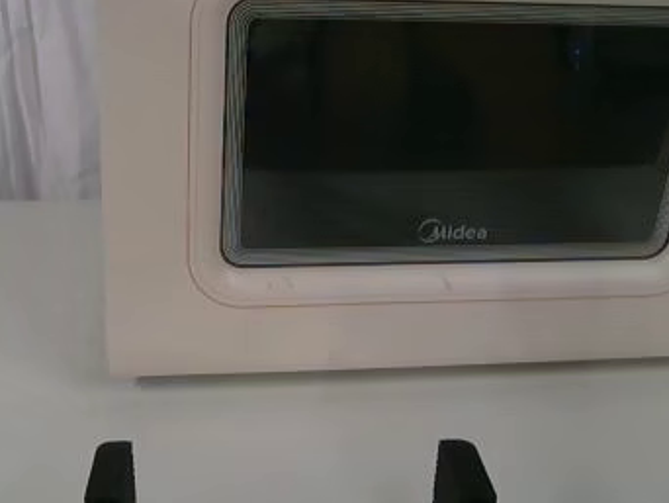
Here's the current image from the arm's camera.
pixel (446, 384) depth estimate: 42 centimeters
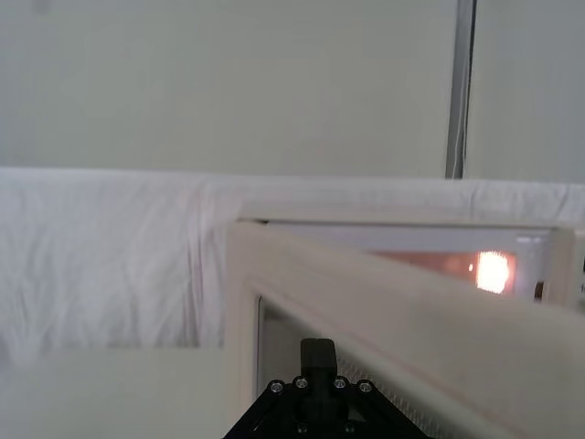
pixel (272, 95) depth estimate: 90 centimeters
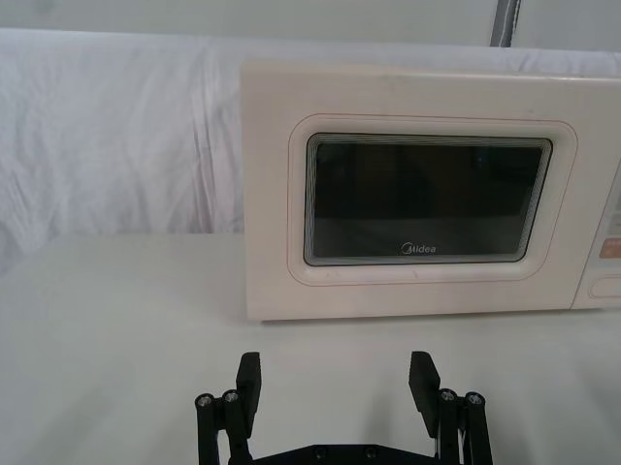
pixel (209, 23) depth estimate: 79 centimeters
